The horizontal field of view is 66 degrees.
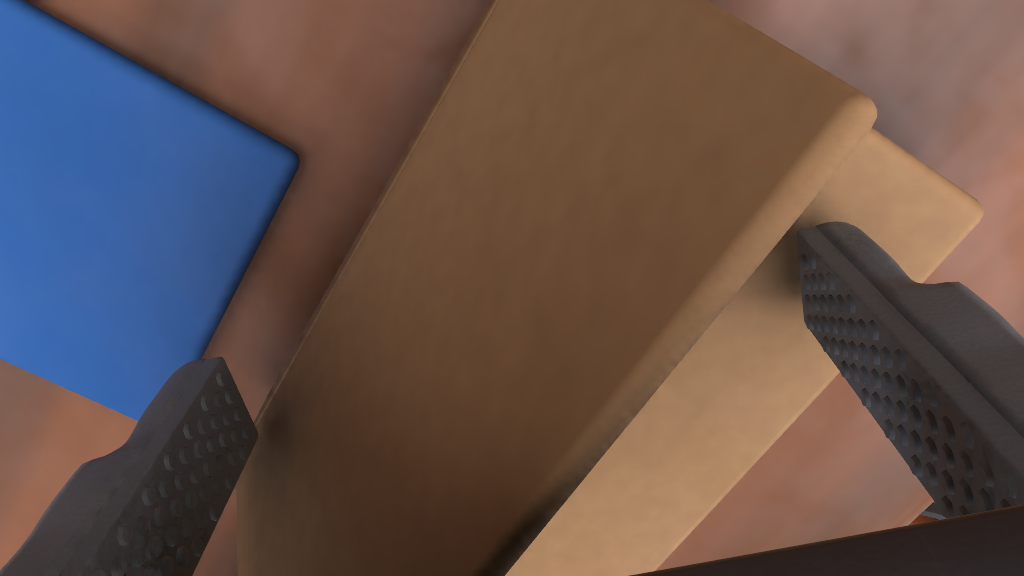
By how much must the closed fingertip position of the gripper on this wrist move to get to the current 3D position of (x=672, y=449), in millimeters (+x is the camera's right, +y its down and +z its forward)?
(35, 25, 19)

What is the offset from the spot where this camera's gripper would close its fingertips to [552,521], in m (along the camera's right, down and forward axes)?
(0.010, 0.044, 0.028)

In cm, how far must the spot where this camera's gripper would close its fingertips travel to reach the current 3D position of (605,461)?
4.1

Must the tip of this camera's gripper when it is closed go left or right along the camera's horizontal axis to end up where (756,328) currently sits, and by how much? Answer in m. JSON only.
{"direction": "right", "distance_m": 0.050}

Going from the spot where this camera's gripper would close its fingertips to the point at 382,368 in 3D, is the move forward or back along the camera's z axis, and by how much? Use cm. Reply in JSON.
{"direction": "back", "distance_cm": 2.8}

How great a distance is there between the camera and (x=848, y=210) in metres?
0.147

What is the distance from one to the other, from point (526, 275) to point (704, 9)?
1.44 inches

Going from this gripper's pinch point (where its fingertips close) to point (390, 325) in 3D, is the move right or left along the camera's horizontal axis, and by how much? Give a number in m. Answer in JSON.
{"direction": "left", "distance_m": 0.019}

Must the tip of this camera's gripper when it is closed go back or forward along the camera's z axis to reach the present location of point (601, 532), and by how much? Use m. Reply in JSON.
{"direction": "forward", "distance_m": 0.029}

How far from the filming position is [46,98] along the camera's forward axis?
0.527ft

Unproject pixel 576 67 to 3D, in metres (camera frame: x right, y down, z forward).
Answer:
(0.008, -0.029, 0.103)

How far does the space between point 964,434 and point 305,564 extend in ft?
0.315

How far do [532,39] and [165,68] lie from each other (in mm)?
90

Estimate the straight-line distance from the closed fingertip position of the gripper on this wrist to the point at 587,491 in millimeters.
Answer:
47

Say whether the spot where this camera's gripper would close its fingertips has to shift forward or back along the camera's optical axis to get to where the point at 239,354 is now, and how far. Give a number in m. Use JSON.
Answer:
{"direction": "forward", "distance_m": 0.042}

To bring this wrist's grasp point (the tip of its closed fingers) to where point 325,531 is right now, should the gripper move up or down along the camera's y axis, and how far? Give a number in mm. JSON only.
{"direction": "down", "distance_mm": 28}

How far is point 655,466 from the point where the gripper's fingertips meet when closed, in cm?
4.8

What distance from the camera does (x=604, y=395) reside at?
7.9 centimetres

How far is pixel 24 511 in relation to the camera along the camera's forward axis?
0.216 metres

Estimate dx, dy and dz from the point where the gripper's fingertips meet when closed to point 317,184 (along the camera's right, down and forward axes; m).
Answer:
(-0.043, -0.033, 0.022)
